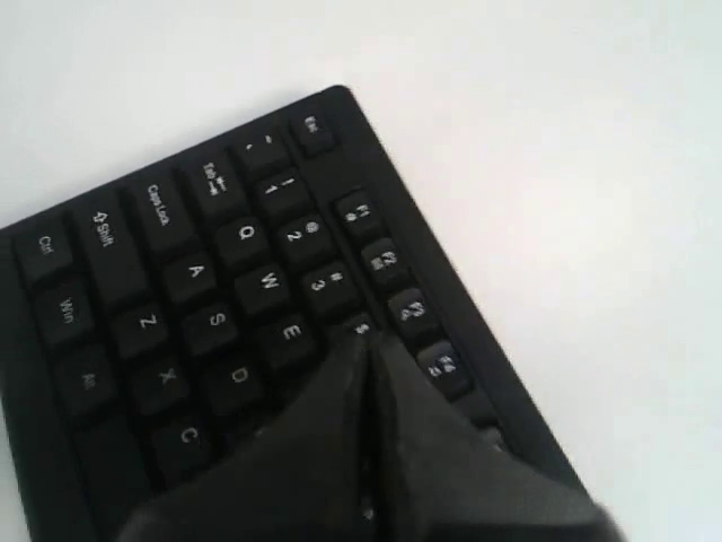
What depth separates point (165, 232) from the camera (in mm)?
180

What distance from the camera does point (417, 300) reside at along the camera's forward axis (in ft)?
0.559

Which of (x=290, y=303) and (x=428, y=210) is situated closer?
(x=290, y=303)

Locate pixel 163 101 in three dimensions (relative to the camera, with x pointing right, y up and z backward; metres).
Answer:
(-0.076, 0.056, -0.215)

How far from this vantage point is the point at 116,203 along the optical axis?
18.4 cm

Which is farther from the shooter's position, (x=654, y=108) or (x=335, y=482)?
(x=654, y=108)

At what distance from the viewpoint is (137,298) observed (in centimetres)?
17.3

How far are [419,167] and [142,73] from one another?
11.4 centimetres

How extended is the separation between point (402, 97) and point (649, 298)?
11.4 centimetres

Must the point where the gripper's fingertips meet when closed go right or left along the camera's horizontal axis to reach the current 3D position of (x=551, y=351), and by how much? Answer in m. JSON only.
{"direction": "right", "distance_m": 0.061}

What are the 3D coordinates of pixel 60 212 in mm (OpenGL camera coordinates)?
(-99, 12, -186)

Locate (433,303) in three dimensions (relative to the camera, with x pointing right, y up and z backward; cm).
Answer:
(2.3, -1.7, -17.2)

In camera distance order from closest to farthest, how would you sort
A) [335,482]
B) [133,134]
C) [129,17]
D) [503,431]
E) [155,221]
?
[335,482] < [503,431] < [155,221] < [133,134] < [129,17]

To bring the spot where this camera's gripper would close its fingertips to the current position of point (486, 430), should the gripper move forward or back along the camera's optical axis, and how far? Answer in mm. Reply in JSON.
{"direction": "forward", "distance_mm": 39}

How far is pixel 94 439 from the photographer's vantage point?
0.529 feet

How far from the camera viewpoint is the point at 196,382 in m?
0.166

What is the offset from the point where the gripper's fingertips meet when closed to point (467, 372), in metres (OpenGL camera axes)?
(0.030, -0.003, -0.045)

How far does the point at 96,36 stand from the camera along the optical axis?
0.738 ft

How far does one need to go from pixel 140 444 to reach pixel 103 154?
4.19 inches

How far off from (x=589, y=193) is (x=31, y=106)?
21.1 cm

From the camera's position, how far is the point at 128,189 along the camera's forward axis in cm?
18.6

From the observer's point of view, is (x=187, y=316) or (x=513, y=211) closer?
(x=187, y=316)

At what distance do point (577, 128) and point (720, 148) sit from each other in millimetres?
53

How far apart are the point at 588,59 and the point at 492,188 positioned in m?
0.071

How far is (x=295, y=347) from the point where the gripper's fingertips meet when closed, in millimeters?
52

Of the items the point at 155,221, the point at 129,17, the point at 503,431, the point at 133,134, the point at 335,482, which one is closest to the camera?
the point at 335,482

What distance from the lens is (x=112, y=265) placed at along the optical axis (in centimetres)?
17.7
